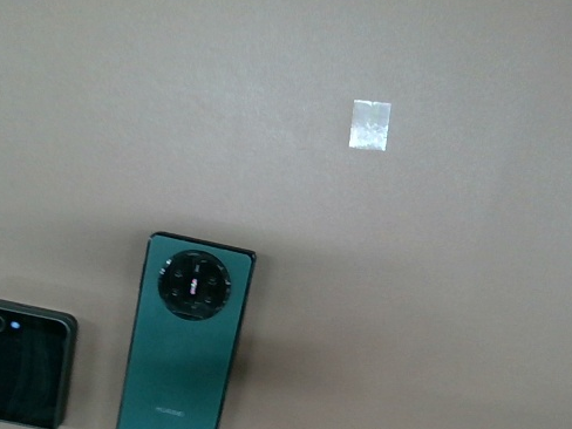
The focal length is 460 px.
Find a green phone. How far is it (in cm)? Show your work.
Pixel: (195, 279)
Endpoints: (133, 335), (232, 357)
Apparent size = √((232 - 133)² + (357 - 335)²) = 101 px
True size ≈ 6.9 cm
Distance from the camera = focal length × true size / apparent size = 460 × 6.9 / 101 = 31.4 cm
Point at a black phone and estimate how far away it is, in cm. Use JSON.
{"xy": [18, 345], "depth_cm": 30.3}
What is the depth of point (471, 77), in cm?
28.5
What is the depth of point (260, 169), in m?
0.30
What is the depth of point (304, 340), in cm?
32.0
